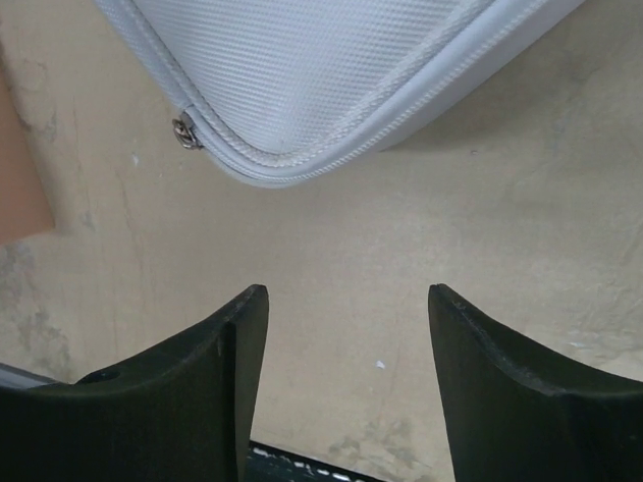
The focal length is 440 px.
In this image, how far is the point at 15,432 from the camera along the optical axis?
4.4cm

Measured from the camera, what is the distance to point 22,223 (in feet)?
1.18

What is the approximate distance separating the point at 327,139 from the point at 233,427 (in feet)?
0.27

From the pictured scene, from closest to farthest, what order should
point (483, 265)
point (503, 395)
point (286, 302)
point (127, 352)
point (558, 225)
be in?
point (503, 395), point (558, 225), point (483, 265), point (286, 302), point (127, 352)

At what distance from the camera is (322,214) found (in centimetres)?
25.2

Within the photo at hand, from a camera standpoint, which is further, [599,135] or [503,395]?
[599,135]

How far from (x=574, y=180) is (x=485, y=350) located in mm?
134

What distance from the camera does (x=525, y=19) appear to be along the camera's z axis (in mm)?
97

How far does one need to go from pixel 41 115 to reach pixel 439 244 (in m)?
0.31

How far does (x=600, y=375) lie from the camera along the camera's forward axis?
0.07 m

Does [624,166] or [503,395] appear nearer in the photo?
[503,395]

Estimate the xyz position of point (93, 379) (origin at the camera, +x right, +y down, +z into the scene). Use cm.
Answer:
(-3.8, 2.3, 7.7)

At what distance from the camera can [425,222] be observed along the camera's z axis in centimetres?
22.5

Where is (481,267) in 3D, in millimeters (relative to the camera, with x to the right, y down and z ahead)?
(81, 13, 218)

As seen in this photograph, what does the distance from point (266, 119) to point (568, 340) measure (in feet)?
0.58

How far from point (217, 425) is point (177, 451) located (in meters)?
0.02

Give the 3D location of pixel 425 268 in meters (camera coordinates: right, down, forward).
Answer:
(0.056, 0.015, 0.233)

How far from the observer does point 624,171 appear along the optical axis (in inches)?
6.88

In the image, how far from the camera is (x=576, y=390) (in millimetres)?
58

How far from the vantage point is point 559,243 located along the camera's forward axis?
7.72 inches

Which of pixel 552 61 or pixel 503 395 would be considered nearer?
pixel 503 395

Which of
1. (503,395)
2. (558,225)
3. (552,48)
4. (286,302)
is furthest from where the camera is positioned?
(286,302)

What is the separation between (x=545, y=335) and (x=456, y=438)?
0.13m
